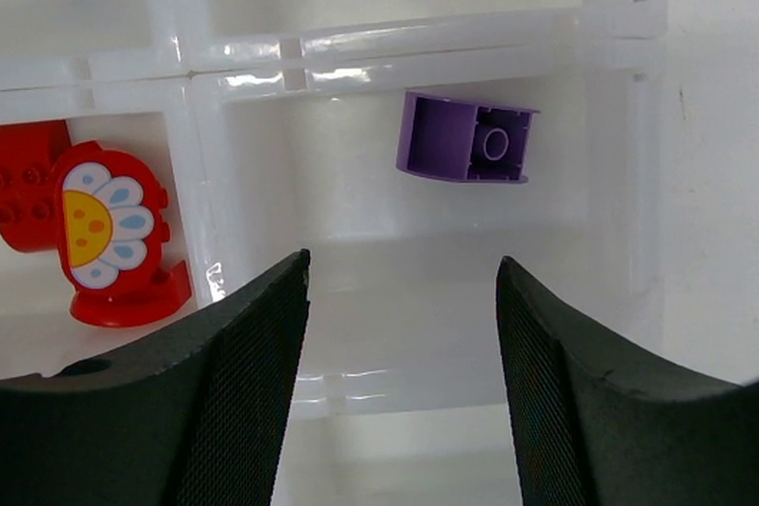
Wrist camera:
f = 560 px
**Question:** Pick the red lego located at (19, 155) as your reference: is the purple two-stud brick located at (455, 140) to the left or to the right in the frame?
**Answer:** right

**Question:** Quick check: if the gripper pushes 200 mm straight ahead, do the fingertips go beyond the red lego located at (19, 155)?
**Answer:** Yes.

